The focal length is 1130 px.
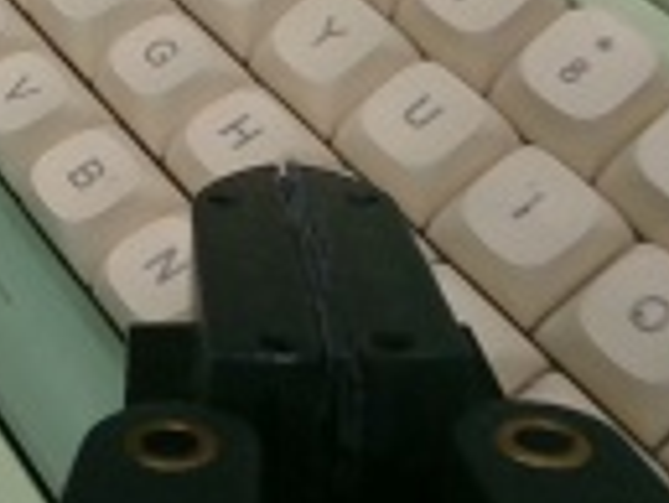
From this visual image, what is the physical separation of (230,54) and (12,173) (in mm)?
36

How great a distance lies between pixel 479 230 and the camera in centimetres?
13.9

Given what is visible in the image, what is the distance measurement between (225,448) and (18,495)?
0.241 ft

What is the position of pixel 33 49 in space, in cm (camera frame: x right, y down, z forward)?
(-4.5, -3.0, 16.3)

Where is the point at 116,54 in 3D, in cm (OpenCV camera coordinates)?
(-3.1, -2.8, 15.8)

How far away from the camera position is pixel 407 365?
72mm

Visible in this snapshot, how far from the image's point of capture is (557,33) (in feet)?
0.48

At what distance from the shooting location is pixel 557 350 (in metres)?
0.13

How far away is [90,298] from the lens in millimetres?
144

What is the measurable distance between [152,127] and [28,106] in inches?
0.74

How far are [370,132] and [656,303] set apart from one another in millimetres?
41

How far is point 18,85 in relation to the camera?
0.16 meters

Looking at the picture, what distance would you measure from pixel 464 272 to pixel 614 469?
0.244 feet

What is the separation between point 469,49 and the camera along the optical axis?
0.15 meters

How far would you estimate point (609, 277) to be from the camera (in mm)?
134

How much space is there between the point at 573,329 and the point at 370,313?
62mm

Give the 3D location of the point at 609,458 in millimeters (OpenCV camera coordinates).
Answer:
(16, 12, 69)

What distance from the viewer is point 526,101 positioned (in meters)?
0.15
